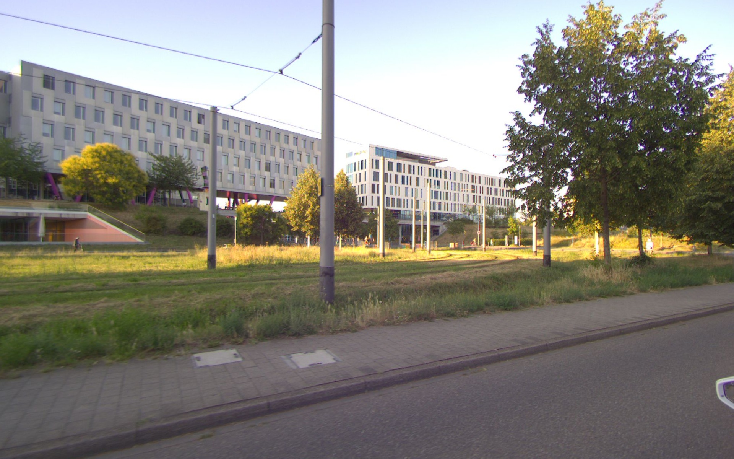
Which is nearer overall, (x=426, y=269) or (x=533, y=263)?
(x=426, y=269)

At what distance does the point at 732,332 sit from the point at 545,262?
42.8 feet

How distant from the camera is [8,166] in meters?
51.0

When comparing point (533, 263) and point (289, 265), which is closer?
point (289, 265)

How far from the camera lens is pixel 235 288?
8.13 metres

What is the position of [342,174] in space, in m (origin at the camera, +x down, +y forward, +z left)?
(-7.29, 49.98, 3.58)

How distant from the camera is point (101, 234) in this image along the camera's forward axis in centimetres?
5061

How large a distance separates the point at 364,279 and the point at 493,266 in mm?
6788

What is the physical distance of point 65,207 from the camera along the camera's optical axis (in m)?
50.1

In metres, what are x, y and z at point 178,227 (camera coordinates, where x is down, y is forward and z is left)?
(-0.59, 53.19, 27.07)

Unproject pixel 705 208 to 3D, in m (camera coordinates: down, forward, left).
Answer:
(-1.34, 21.89, -19.53)

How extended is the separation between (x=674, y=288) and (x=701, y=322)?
431cm

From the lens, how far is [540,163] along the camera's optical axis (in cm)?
1347

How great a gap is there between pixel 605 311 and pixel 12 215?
6549 centimetres

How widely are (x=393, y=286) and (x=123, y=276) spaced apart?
7.40 meters

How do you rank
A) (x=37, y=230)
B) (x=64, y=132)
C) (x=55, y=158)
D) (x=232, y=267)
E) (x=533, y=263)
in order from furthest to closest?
(x=64, y=132), (x=55, y=158), (x=37, y=230), (x=533, y=263), (x=232, y=267)

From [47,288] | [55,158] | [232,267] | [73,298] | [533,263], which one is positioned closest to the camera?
[73,298]

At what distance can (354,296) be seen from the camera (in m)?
8.65

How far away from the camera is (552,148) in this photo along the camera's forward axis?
10982 mm

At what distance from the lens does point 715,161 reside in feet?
69.4

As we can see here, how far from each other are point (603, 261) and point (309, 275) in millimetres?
9316

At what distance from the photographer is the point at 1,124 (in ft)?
204

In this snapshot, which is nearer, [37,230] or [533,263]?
[533,263]
